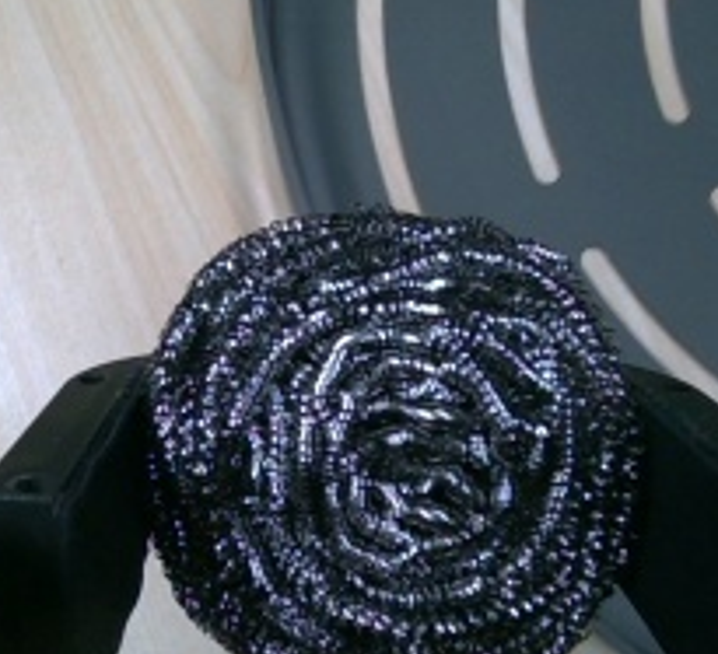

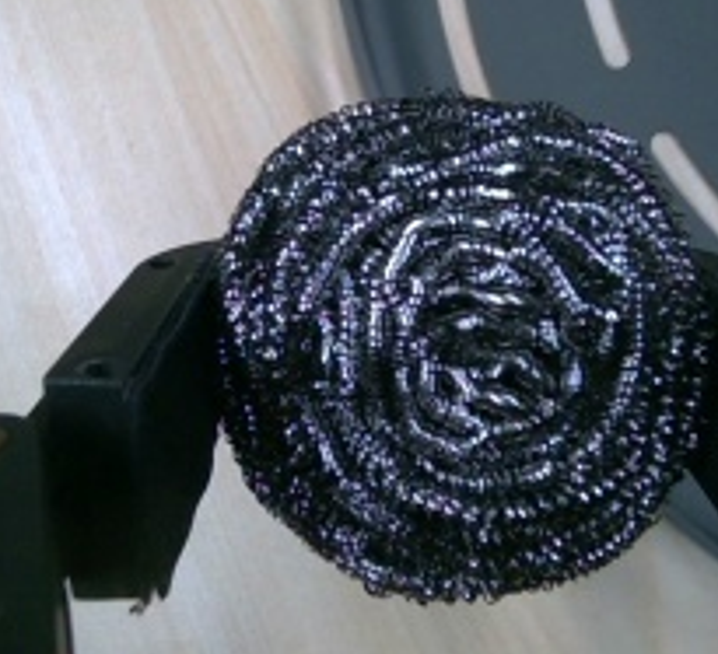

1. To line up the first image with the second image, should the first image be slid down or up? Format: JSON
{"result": "up"}
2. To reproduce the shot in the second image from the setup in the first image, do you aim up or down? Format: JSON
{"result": "down"}
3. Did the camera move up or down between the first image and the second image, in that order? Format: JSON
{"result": "down"}
